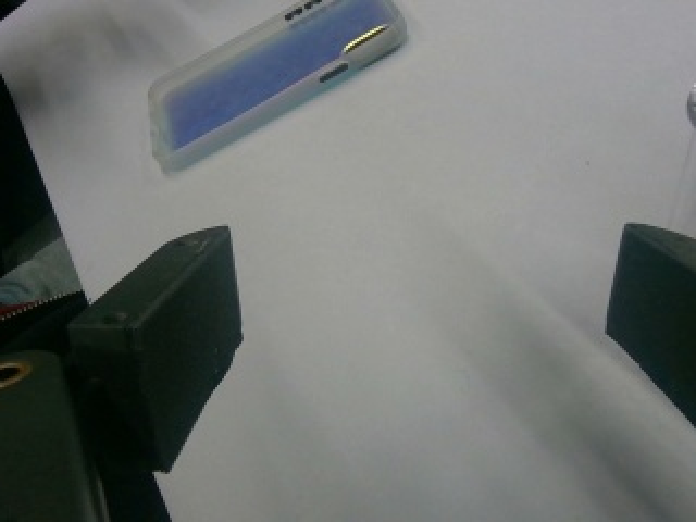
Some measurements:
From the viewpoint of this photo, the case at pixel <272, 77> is 26.7cm away.
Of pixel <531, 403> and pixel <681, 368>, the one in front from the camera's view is pixel <681, 368>.
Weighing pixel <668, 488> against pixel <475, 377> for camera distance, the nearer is pixel <668, 488>.
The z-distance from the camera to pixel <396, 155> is 20.1cm.
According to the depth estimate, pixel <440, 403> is 14.3cm from the camera.
